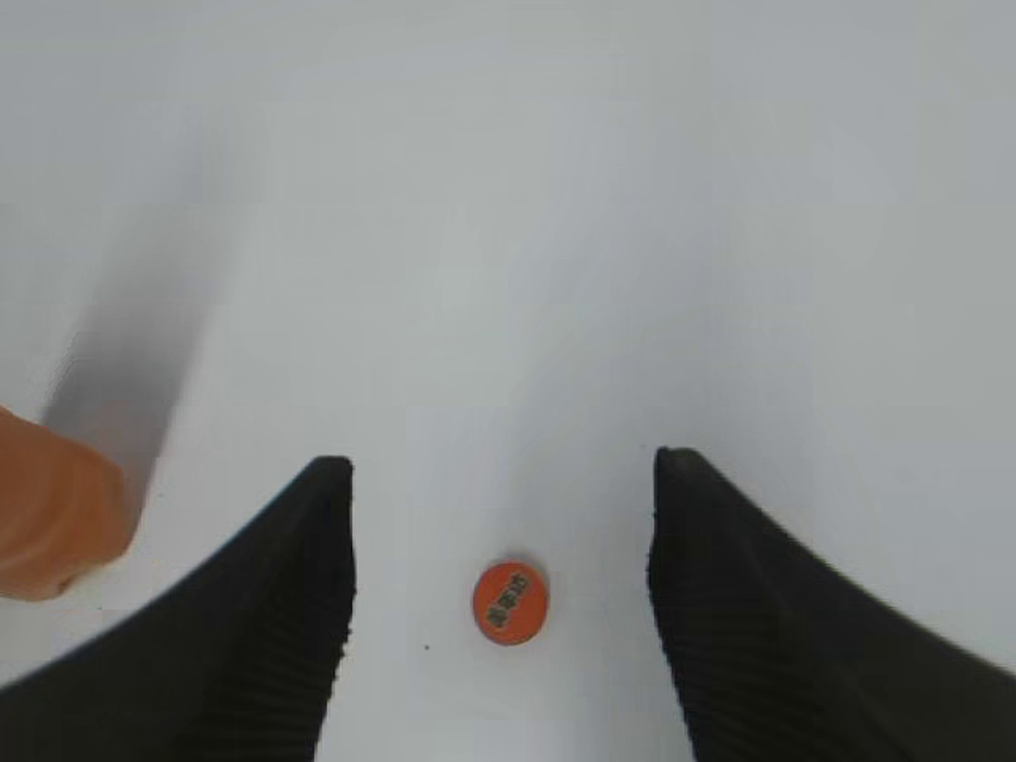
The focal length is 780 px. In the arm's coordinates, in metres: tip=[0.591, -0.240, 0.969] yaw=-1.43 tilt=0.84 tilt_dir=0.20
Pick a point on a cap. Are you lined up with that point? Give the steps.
Cap: at (508, 600)
Spot straight below the gripper: (526, 620)
Offset right in the picture ≈ -0.006 m
Offset up in the picture ≈ 0.007 m
Picture right, in the arm's axes = (cos(yaw), sin(yaw)) = (cos(-1.43), sin(-1.43)) = (0.140, -0.990)
Picture up, in the arm's axes = (-sin(yaw), cos(yaw)) = (0.990, 0.140)
Move = offset right · picture right + offset up · picture up = -0.006 · (0.140, -0.990) + 0.007 · (0.990, 0.140) = (0.006, 0.007) m
New position = tip + move = (0.591, -0.240) + (0.006, 0.007) = (0.597, -0.233) m
Length of the move = √(0.006² + 0.007²) = 0.009 m
Lined up (within 0.02 m)? 0.009 < 0.02, so yes
